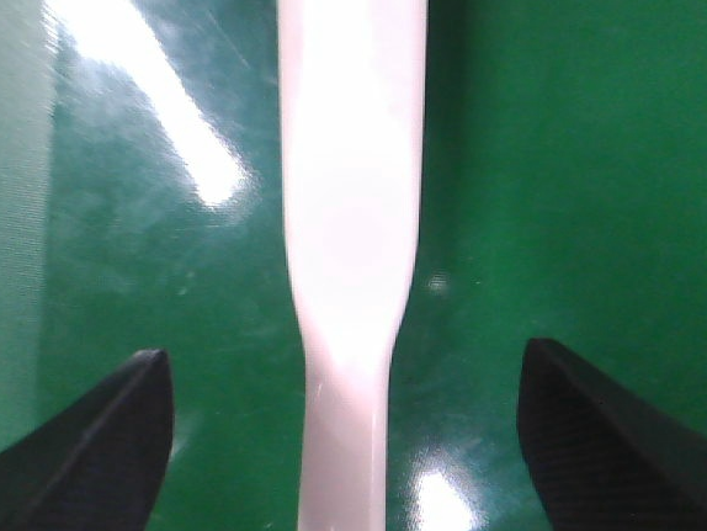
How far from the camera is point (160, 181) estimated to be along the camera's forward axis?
22.8 cm

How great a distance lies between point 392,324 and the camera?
0.591ft

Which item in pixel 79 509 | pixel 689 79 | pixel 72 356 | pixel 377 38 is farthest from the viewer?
pixel 72 356

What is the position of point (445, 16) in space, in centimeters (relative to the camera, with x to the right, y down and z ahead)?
(3.3, -8.9, 21.4)

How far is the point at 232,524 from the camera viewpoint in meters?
0.25

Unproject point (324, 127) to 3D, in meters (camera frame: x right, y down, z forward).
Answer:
(-0.008, -0.038, 0.166)

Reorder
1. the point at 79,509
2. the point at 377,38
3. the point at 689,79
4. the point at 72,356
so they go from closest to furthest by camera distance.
the point at 79,509
the point at 377,38
the point at 689,79
the point at 72,356

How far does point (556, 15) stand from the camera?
213 millimetres

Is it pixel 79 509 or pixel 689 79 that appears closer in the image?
pixel 79 509

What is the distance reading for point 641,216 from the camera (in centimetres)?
22.3

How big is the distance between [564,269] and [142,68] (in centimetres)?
17.2

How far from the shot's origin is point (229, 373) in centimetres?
24.0

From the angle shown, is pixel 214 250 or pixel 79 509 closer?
pixel 79 509

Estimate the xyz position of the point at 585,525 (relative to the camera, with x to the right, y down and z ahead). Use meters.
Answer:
(0.035, 0.040, 0.097)

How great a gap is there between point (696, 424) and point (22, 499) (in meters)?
0.24

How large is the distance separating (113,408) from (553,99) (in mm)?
184

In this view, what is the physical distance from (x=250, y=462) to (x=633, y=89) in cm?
20.0

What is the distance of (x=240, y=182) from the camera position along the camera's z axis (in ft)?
0.74

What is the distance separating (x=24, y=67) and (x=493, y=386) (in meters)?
0.21

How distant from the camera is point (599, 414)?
3.54 inches

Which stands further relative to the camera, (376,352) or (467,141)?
(467,141)

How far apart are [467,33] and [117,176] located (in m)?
0.14

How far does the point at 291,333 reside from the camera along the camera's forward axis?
236 millimetres
